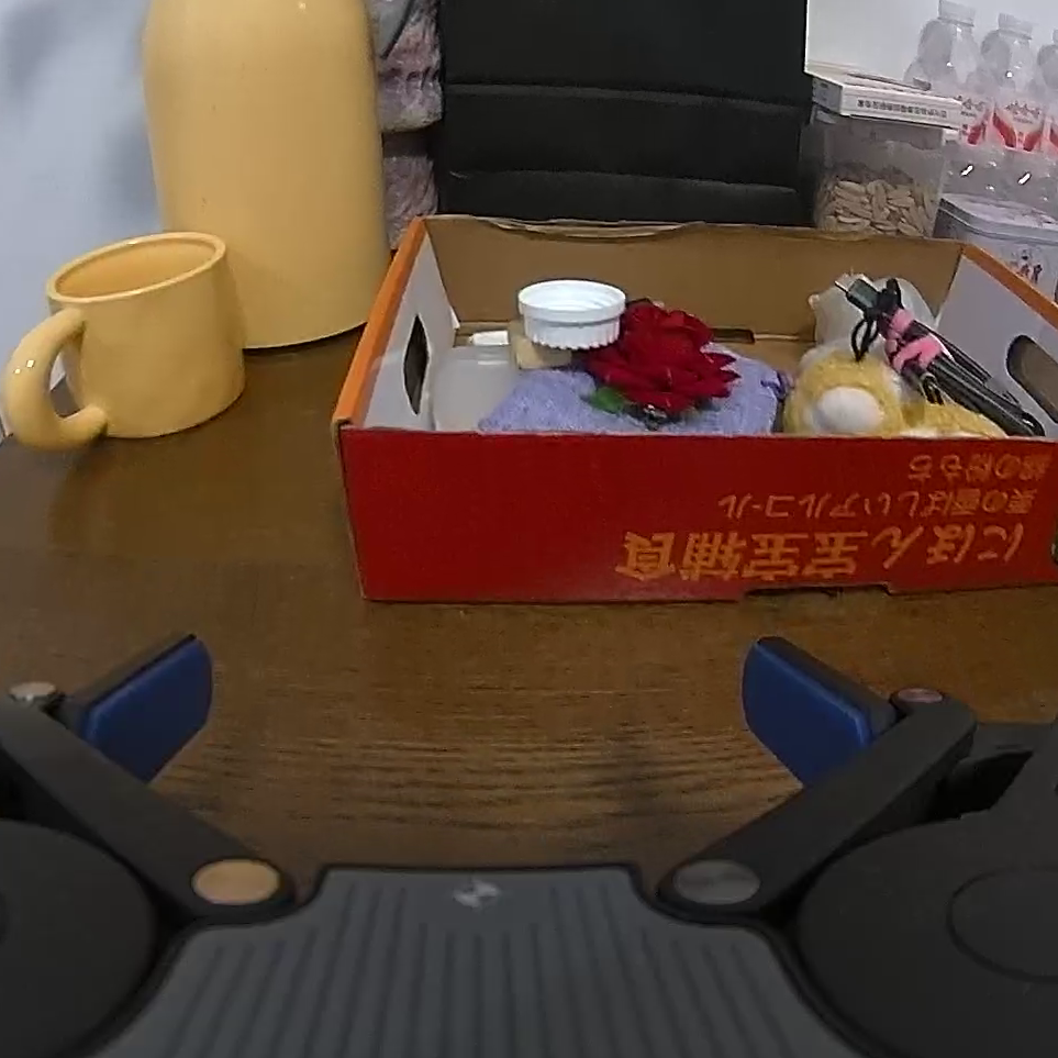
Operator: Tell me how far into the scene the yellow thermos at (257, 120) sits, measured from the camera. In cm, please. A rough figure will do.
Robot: 40 cm
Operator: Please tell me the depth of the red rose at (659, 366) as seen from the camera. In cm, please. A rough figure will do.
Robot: 30 cm
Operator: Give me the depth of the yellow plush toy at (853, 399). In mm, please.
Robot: 286 mm
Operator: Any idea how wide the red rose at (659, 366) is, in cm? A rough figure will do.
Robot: 5 cm
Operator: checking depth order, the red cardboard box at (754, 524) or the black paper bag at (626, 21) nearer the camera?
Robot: The red cardboard box
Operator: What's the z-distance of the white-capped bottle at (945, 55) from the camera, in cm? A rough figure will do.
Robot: 55 cm
